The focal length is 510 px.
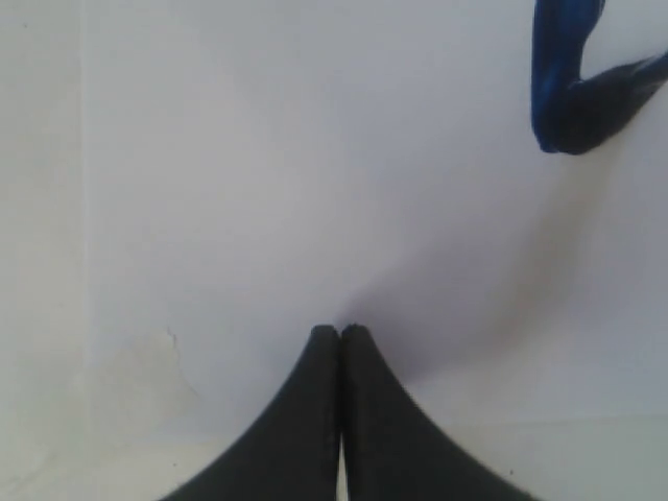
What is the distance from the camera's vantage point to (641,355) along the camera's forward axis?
13.6 centimetres

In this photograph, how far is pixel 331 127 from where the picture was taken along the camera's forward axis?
0.419 feet

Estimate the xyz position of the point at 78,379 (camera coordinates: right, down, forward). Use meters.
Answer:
(-0.059, 0.036, 0.121)

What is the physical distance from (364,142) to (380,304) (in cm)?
4.1

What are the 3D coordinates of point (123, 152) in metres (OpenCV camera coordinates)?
(-0.050, -0.018, 0.122)

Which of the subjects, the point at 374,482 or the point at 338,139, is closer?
the point at 374,482

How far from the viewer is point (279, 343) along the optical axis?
0.414ft

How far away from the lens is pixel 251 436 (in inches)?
2.90

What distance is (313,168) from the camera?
0.127 m

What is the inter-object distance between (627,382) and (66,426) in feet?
0.459

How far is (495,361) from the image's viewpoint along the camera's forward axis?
132mm

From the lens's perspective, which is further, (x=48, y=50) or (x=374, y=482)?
(x=48, y=50)

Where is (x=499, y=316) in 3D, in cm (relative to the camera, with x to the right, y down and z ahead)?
(4.3, 2.3, 13.2)

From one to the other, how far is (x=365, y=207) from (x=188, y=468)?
7.6 centimetres

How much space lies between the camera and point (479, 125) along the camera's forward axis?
0.431 feet

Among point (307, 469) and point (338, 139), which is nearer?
point (307, 469)

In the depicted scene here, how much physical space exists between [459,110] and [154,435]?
109 mm

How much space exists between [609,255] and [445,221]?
0.044 metres

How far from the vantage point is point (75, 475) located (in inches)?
4.77

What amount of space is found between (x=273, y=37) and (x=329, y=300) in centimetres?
6.6

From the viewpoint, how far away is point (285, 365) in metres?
0.126
